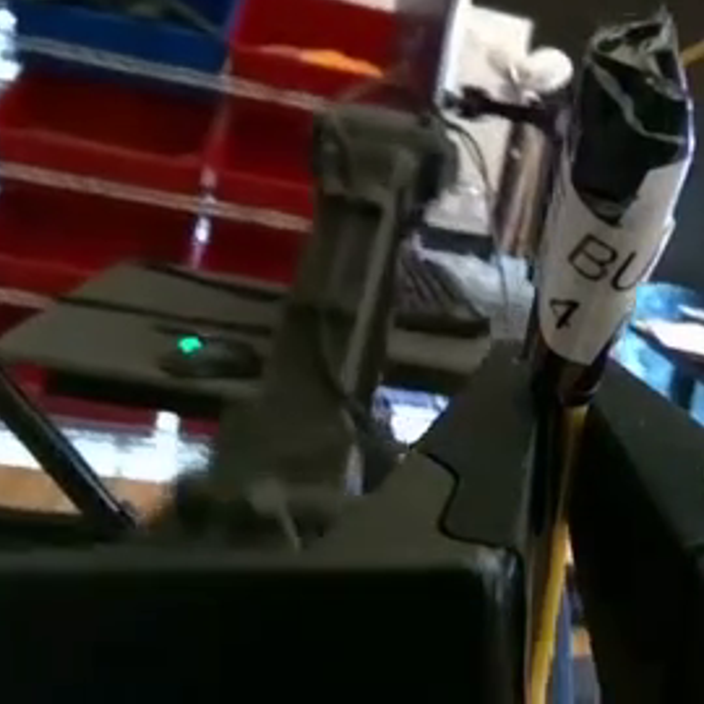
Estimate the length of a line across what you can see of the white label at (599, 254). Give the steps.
Physical span ≈ 1.0 cm
Endpoints: (546, 240), (652, 268)
Apparent span = √((652 - 546)² + (268 - 240)²) = 110 px
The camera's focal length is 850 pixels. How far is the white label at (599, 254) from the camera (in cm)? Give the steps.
Distance from the camera = focal length × physical span / apparent span = 850 × 1.0 / 110 = 7.7 cm
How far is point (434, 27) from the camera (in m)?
1.329
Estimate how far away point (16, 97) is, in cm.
209.5
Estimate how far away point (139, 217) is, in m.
2.203
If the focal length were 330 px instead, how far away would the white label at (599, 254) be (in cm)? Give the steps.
Distance from the camera = focal length × physical span / apparent span = 330 × 1.0 / 110 = 3.0 cm
